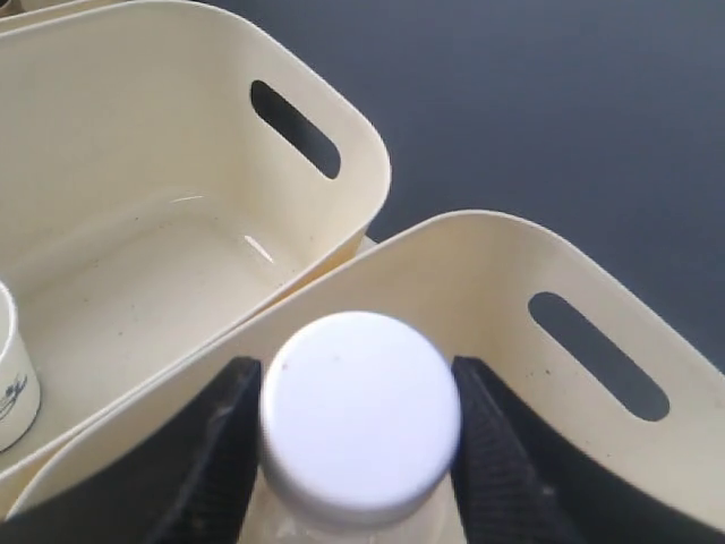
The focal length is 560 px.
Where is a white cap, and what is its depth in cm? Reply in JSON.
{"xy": [360, 407], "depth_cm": 10.7}
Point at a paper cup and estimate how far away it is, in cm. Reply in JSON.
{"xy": [18, 380], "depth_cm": 25.4}
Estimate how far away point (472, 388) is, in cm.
10.3
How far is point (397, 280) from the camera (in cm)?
25.6
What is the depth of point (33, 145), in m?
0.29
